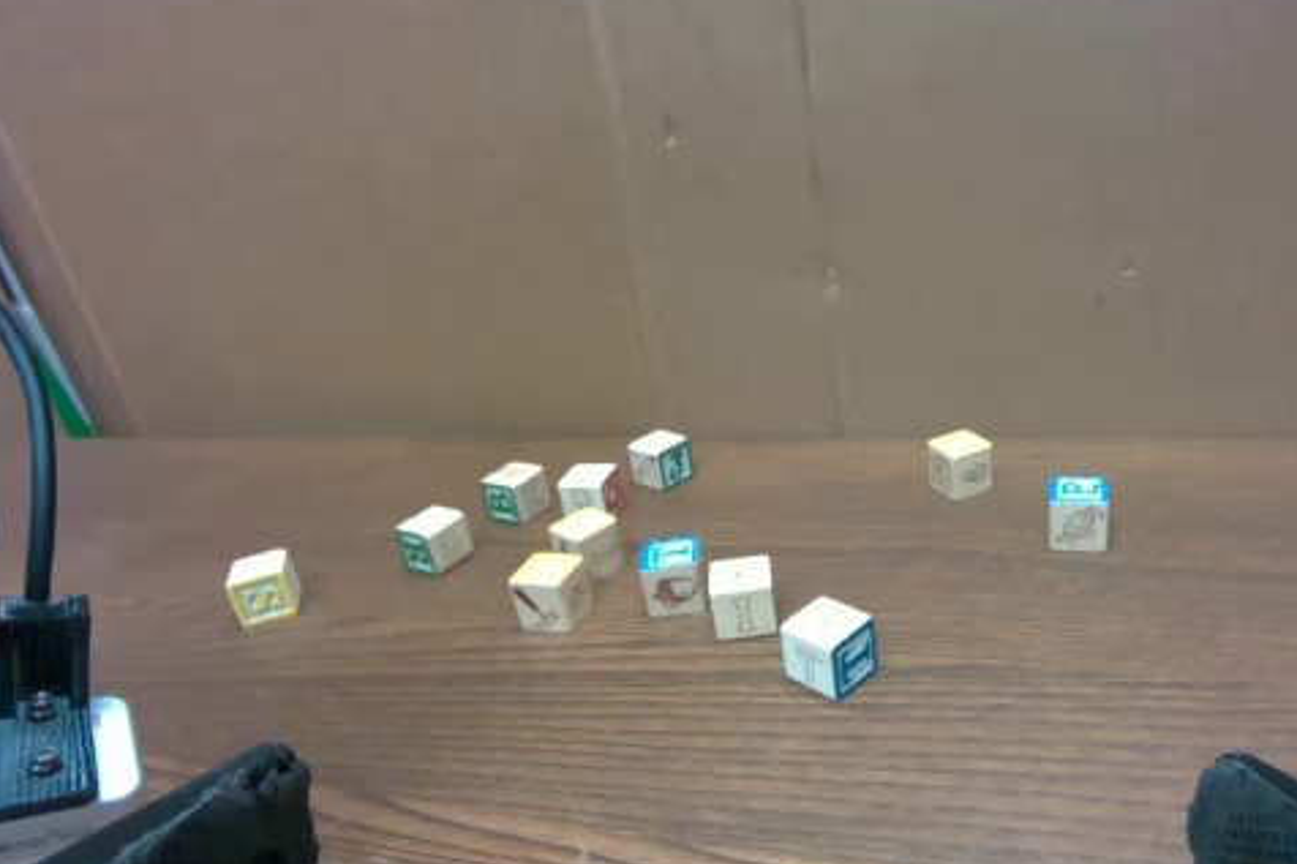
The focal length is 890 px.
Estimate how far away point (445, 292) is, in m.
0.714
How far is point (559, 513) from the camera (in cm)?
59.4
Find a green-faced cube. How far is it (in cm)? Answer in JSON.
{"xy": [437, 543], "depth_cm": 53.6}
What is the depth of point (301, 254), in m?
0.749
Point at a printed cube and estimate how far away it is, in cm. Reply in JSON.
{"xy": [829, 628], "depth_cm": 39.0}
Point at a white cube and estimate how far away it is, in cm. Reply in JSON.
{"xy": [739, 579], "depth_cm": 43.7}
